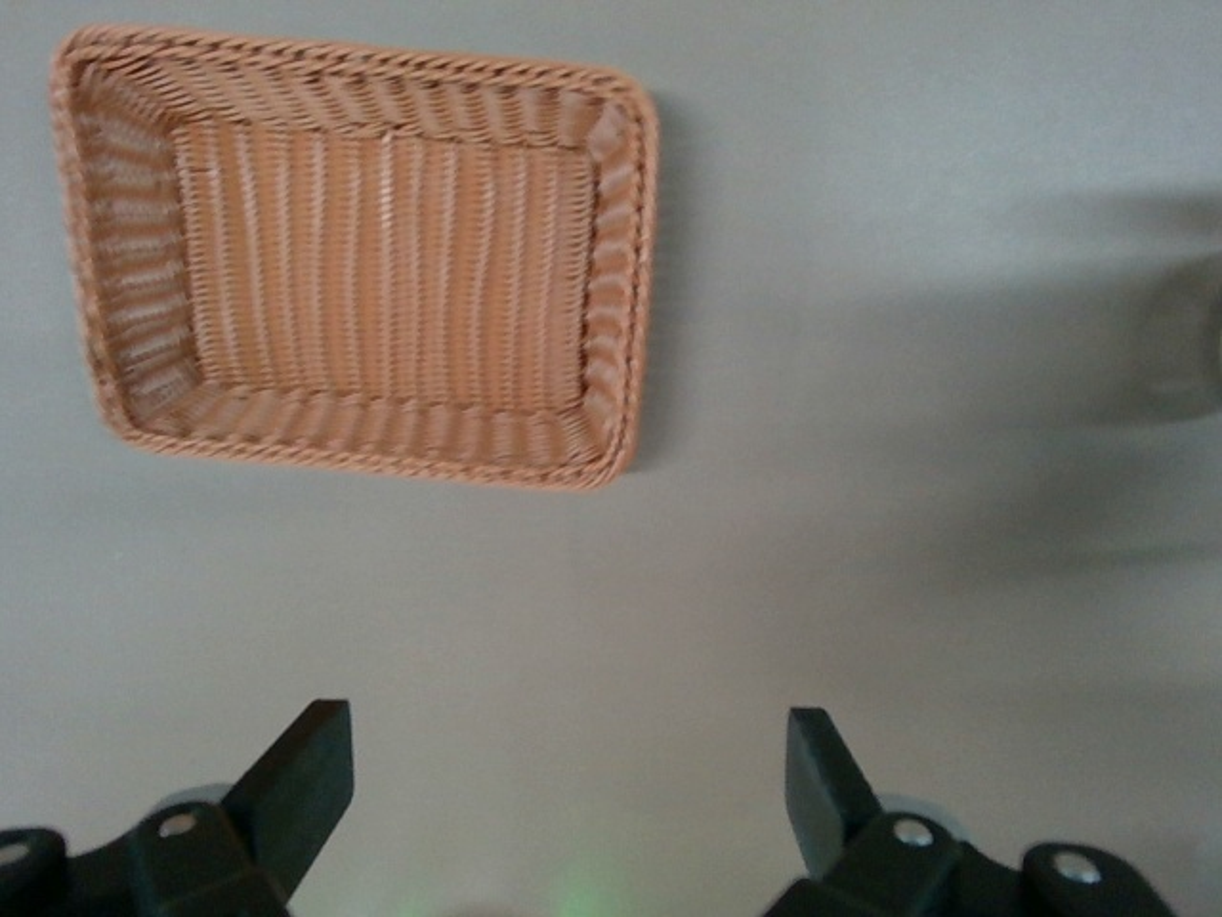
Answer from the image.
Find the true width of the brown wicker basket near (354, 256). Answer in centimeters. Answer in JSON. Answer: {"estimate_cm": 24.5}
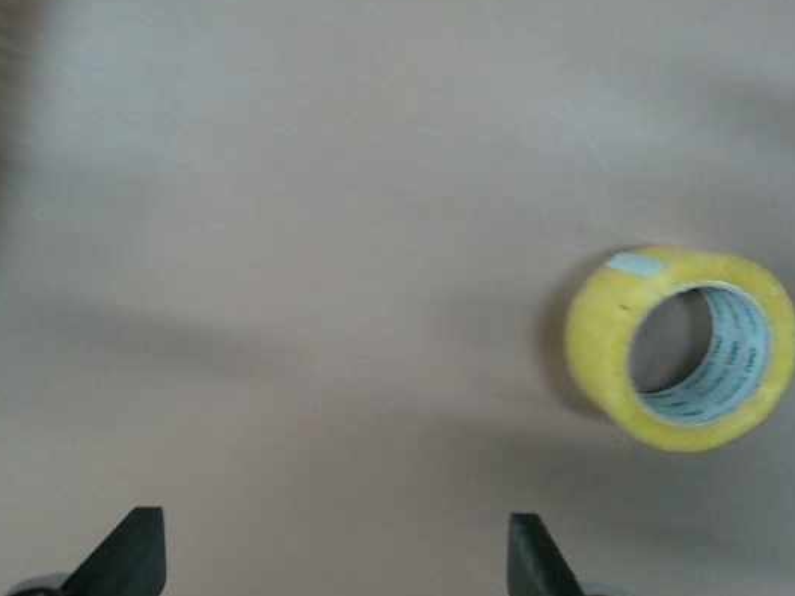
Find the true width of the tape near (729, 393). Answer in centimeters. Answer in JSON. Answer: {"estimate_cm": 12.4}
